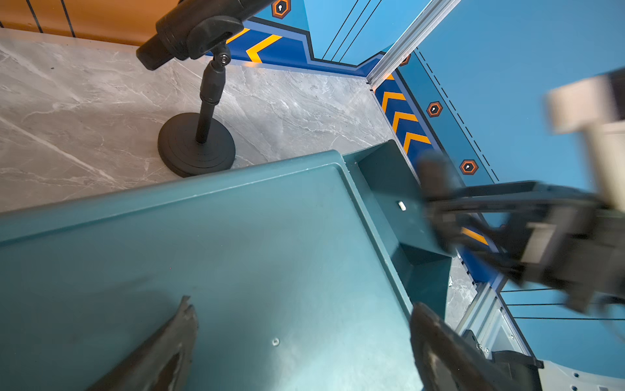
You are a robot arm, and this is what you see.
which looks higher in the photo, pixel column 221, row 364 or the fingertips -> the fingertips
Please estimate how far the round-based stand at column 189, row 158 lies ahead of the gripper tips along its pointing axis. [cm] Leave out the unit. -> 25.8
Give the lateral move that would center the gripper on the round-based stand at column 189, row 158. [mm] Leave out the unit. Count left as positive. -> 177
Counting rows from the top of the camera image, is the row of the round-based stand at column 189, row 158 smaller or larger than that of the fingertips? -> smaller
